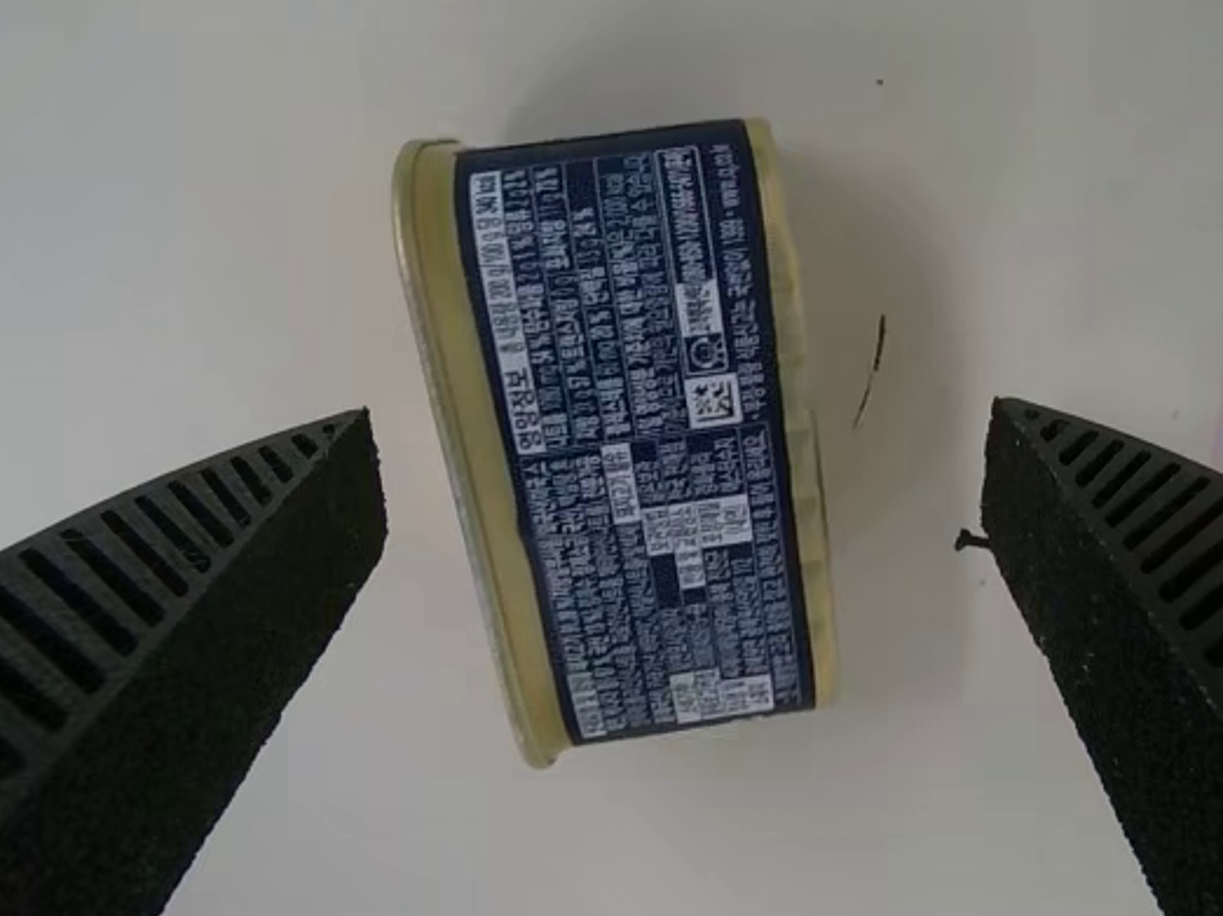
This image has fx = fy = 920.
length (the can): 8.8 centimeters
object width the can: 5.0 centimeters
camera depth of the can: 12.7 centimeters
